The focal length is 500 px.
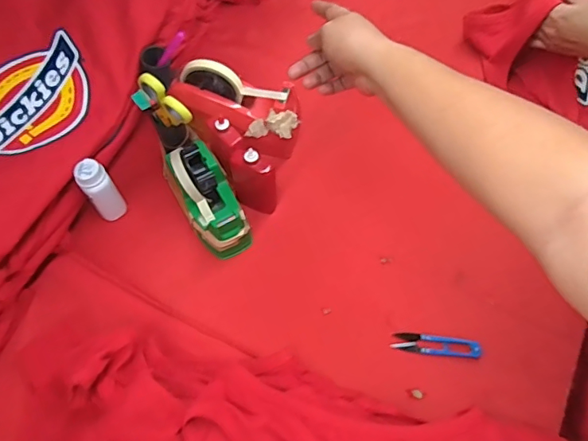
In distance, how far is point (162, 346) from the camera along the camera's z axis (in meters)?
0.57

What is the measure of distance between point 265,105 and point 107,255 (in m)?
0.30

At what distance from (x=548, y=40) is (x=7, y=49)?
76.7cm

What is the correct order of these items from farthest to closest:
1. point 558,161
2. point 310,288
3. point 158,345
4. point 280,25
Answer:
point 280,25
point 310,288
point 158,345
point 558,161

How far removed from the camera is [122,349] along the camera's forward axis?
53.2 centimetres

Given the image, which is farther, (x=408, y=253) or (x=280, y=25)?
(x=280, y=25)

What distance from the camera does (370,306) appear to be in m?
0.63

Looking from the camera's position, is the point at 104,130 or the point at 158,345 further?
the point at 104,130

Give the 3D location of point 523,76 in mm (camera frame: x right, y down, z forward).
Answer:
(369, -231, 807)

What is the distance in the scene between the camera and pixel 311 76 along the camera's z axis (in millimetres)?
578

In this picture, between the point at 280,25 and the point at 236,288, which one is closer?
the point at 236,288

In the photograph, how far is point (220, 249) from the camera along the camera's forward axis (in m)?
0.64

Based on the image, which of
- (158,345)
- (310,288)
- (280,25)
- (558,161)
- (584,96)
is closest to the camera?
(558,161)

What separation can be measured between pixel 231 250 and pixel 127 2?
0.37 metres

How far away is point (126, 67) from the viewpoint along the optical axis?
0.69m

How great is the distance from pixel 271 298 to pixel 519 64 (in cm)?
55.1

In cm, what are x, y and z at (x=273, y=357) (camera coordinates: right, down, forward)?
(-2.5, 16.5, 60.0)

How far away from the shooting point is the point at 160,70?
0.68 m

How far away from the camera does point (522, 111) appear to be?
36.0 cm

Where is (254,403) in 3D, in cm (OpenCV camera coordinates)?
(-4.2, 19.5, 52.8)

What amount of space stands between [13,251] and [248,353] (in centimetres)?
30.6

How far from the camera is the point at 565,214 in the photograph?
1.038 ft

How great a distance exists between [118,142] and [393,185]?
0.38 m
